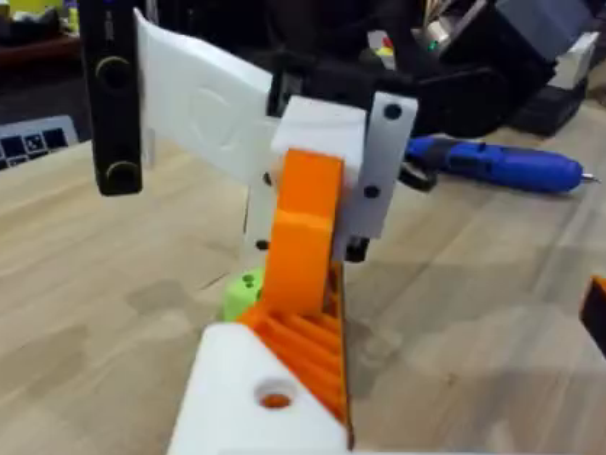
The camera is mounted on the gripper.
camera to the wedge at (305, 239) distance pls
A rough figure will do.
16 centimeters
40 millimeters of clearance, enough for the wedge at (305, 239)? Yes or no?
Yes
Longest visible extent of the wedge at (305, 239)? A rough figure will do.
5 centimeters
